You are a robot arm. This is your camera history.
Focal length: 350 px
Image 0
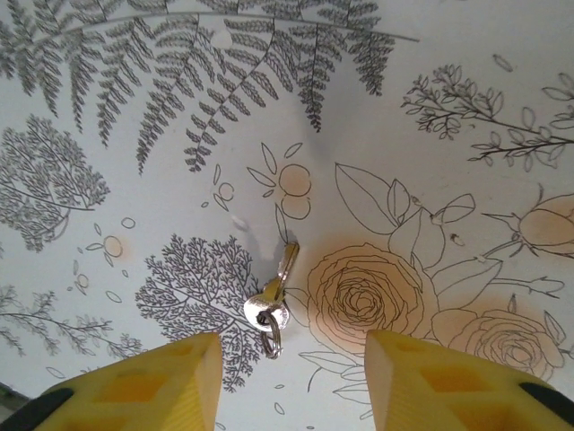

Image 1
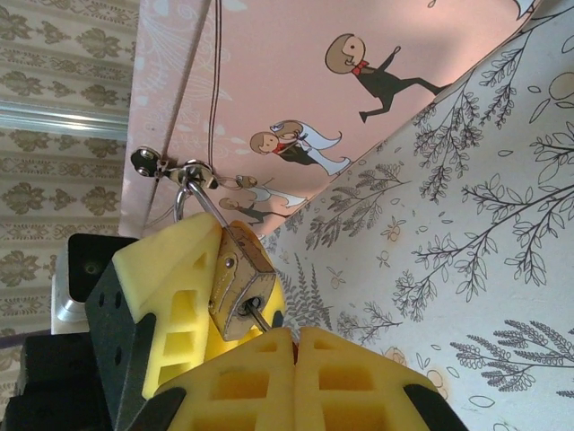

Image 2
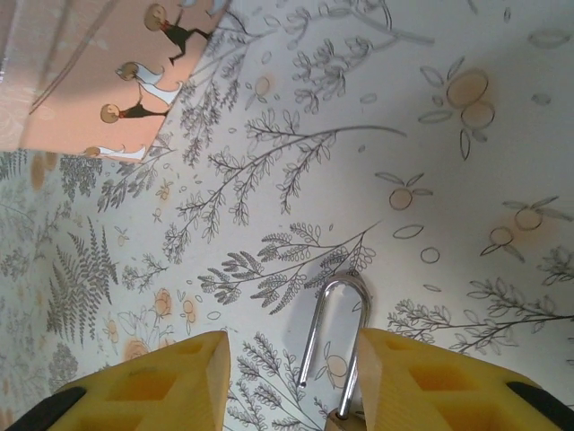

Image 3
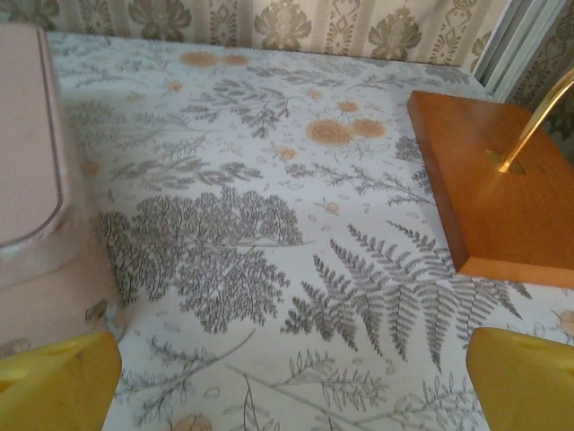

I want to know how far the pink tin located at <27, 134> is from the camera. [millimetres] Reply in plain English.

134 millimeters from the camera.

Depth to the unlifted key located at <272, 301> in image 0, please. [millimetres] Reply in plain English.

Roughly 118 millimeters from the viewpoint.

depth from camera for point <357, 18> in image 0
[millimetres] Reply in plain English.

I'd say 94 millimeters.

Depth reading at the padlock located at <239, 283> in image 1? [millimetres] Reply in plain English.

I'd say 109 millimeters.

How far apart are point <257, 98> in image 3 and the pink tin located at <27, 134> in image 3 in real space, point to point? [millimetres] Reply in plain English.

Looks like 233 millimeters.

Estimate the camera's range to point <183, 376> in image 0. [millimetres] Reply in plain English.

Roughly 69 millimeters.

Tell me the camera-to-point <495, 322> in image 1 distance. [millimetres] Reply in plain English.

The camera is 137 millimeters from point <495, 322> in image 1.

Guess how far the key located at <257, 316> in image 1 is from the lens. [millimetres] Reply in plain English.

Roughly 115 millimeters.

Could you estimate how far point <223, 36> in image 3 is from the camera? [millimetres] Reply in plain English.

I'd estimate 420 millimeters.

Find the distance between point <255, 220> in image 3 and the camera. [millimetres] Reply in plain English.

Close to 232 millimeters.

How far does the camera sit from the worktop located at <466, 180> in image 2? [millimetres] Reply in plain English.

Its depth is about 116 millimeters.

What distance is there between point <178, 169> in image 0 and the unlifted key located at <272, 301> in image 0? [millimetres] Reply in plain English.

My estimate is 56 millimeters.

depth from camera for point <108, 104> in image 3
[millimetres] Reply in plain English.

Somewhere near 304 millimeters.

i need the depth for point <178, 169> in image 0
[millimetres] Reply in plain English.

Looks like 122 millimeters.

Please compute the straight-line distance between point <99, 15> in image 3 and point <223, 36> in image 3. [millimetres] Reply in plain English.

About 137 millimeters.

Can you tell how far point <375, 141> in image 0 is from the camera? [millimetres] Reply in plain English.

About 99 millimeters from the camera.

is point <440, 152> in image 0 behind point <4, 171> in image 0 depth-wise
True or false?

False.

